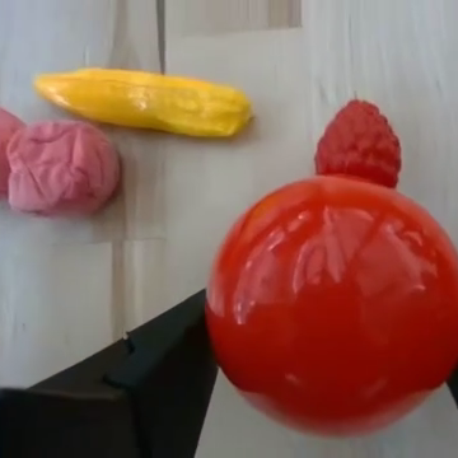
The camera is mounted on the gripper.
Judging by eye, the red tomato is 6.8cm from the camera.
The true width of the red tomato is 4.8cm.
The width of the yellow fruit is 1.6cm.
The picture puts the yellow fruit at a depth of 11.6cm.
